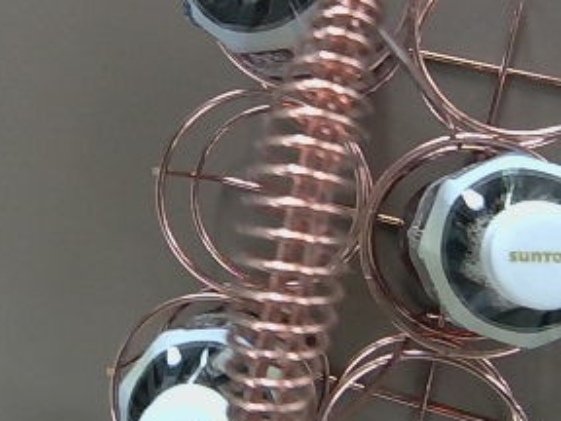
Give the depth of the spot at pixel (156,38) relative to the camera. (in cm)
Close to 50.0 centimeters.
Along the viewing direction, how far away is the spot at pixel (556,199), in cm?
It's roughly 28.7 centimeters from the lens.
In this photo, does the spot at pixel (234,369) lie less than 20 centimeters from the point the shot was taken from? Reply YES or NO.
NO
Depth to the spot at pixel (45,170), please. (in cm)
Roughly 51.1 centimeters from the viewpoint.
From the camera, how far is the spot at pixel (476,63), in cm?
That's 47.0 centimeters.
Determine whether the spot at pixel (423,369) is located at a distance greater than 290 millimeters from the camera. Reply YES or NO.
YES
